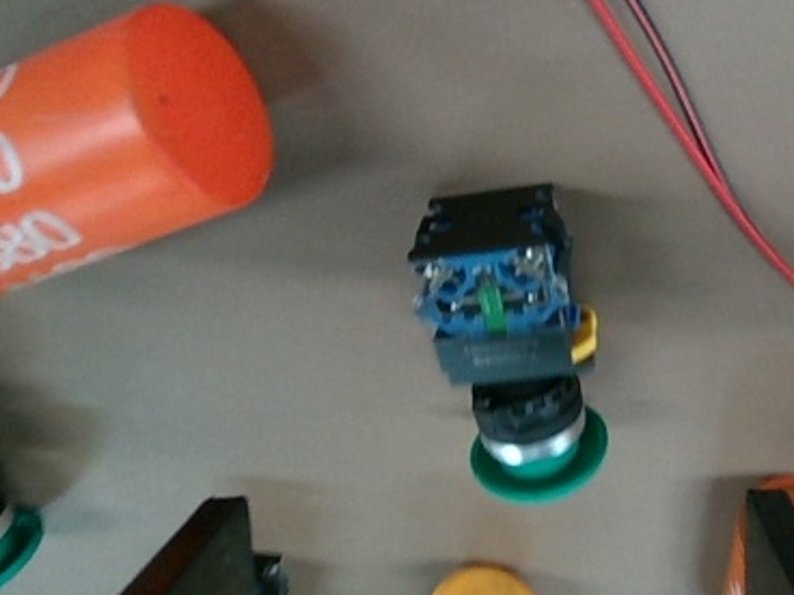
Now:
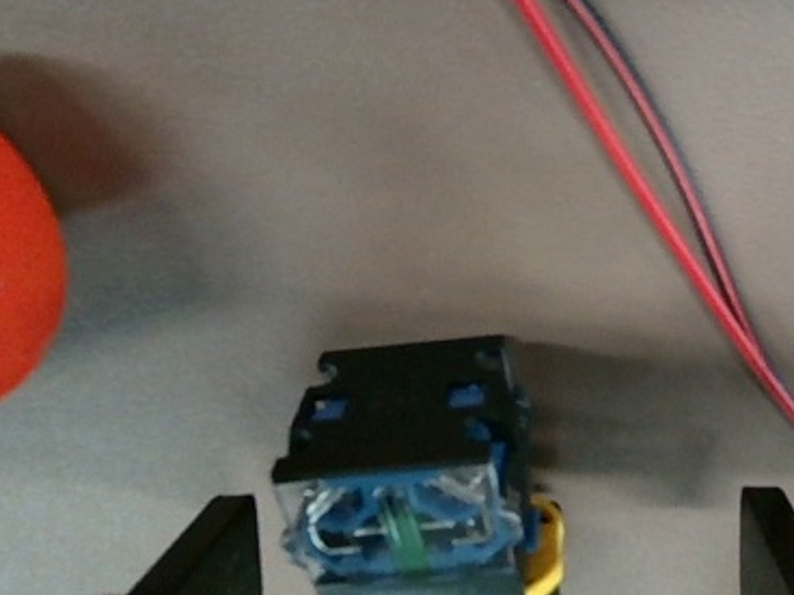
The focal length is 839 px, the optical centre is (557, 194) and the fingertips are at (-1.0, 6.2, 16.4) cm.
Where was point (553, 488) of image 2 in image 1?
[588, 300]
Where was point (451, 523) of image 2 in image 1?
[522, 293]
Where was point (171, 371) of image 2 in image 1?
[333, 208]
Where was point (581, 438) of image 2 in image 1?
[606, 261]
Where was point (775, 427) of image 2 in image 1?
[742, 249]
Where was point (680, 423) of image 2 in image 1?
[675, 248]
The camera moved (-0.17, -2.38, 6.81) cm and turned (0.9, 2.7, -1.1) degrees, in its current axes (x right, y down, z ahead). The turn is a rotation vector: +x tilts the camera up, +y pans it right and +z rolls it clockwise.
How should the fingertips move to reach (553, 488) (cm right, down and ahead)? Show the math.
Match in image 1: (588, 300)
Lens distortion: small
With the camera's turn undone = (588, 300) rotated by (-0.9, -2.7, 1.1) degrees = (546, 314)
Shift in y = 314 - 488 = -174 px
Pixels from centre = 314 - 194 = 120 px
Depth = (focal length * move down - pixels from centre * move ahead) / shift = (839 * (-2.38) - 120 * 6.81) / (-174) = (-1996.82 - 817.2) / (-174) = -2814.02 / (-174) = 16.2 cm
Right of the camera = (x - centre x) * depth / focal length = (553 - 557) * 16.2 / 839 = -0.1 cm
Down from the camera = (y - centre y) * depth / focal length = (488 - 194) * 16.2 / 839 = 5.7 cm
Offset = (right, down, depth) - fingertips = (-0.1, 5.7, 16.2) - (-1.0, 6.2, 16.4) = (0.9, -0.5, -0.2) cm
If I closed now, would that point be between the fingertips? yes
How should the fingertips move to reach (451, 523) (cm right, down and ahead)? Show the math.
Match in image 1: (522, 293)
Lens distortion: small
With the camera's turn undone = (522, 293) rotated by (-0.9, -2.7, 1.1) degrees = (480, 306)
Shift in y = 306 - 523 = -217 px
Pixels from centre = 306 - 194 = 112 px
Depth = (focal length * move down - pixels from centre * move ahead) / shift = (839 * (-2.38) - 112 * 6.81) / (-217) = (-1996.82 - 762.72) / (-217) = -2759.54 / (-217) = 12.7 cm
Right of the camera = (x - centre x) * depth / focal length = (451 - 557) * 12.7 / 839 = -1.6 cm
Down from the camera = (y - centre y) * depth / focal length = (523 - 194) * 12.7 / 839 = 5.0 cm
Offset = (right, down, depth) - fingertips = (-1.6, 5.0, 12.7) - (-1.0, 6.2, 16.4) = (-0.6, -1.2, -3.7) cm
If I closed now, would that point be between the fingertips? maybe
